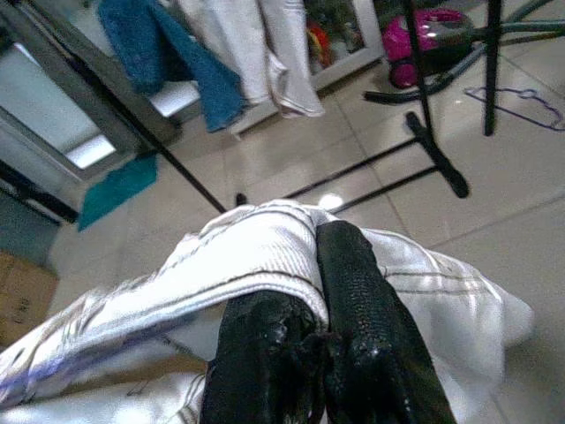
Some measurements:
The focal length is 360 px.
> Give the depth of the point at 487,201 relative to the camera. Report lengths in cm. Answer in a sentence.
It's 86.5 cm away.
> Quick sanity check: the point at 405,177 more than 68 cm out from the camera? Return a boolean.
True
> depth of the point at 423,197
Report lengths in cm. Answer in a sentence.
The depth is 94.7 cm.
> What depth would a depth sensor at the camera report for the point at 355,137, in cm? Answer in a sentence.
I'd say 119.7 cm.
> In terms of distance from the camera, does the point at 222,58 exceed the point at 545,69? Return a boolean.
False
